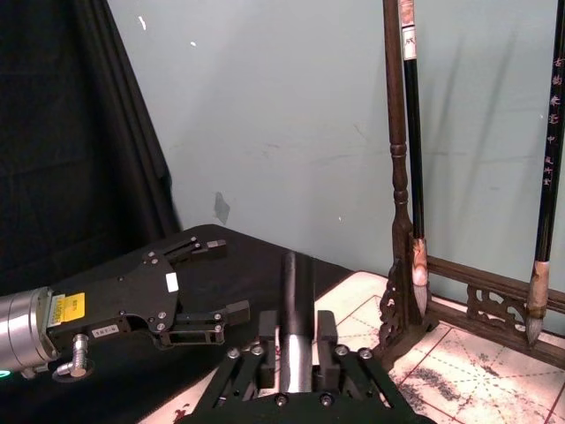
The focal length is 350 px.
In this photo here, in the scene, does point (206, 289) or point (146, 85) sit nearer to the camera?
point (206, 289)

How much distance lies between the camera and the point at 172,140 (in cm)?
80.4

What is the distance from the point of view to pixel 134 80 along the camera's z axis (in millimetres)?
816

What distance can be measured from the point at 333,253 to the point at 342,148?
16.9cm

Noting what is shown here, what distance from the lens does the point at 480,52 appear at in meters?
0.30

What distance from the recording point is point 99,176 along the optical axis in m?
0.83

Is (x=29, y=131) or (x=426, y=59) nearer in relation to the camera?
(x=426, y=59)

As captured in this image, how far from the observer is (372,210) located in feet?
1.50

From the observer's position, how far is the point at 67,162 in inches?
30.57

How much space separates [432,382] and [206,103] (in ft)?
1.86

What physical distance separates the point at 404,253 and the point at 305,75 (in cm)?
28.0

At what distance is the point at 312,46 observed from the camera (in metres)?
0.44

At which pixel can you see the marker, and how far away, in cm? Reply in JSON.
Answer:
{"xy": [297, 305], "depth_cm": 16.0}

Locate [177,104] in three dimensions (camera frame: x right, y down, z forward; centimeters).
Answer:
(-21.9, -22.7, 73.2)

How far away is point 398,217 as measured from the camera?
299mm

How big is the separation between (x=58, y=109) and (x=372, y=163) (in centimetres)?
70.4

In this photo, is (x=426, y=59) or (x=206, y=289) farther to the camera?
(x=206, y=289)

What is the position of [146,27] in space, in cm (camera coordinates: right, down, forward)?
(-27.6, -38.0, 71.1)
